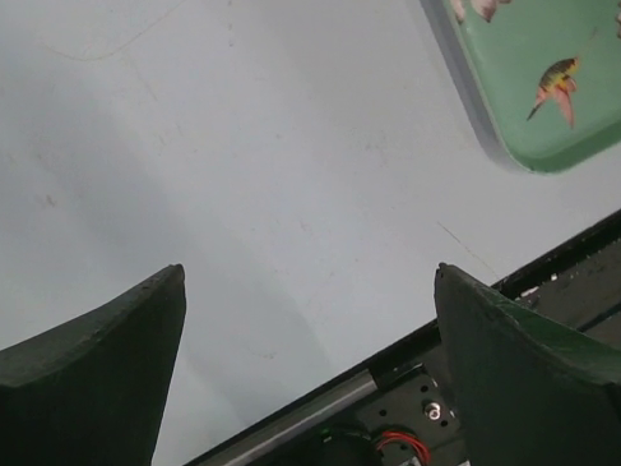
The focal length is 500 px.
How far is the green floral tray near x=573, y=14 in front of your fingers, counting only the direction they point?
27.0 cm
Which way must you shift to be aligned with the green floral tray: left or right?
right
